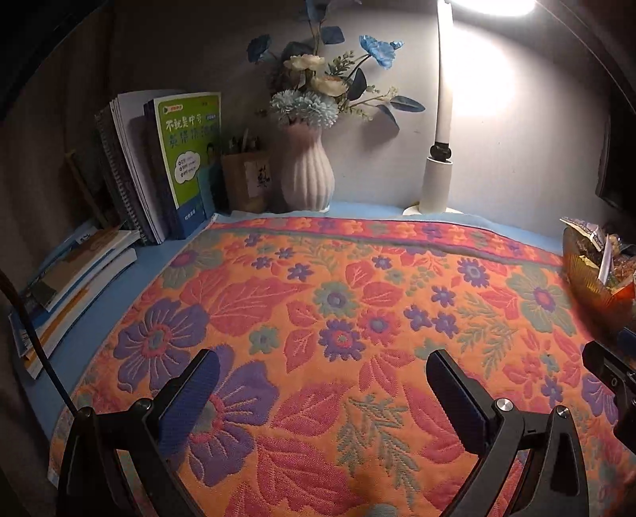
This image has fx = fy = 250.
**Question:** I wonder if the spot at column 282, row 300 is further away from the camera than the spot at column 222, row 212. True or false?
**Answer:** false

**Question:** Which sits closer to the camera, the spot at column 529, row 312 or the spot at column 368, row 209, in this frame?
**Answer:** the spot at column 529, row 312

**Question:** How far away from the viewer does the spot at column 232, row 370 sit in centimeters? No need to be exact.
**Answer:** 18 cm

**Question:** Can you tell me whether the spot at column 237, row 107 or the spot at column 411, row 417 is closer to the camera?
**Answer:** the spot at column 411, row 417

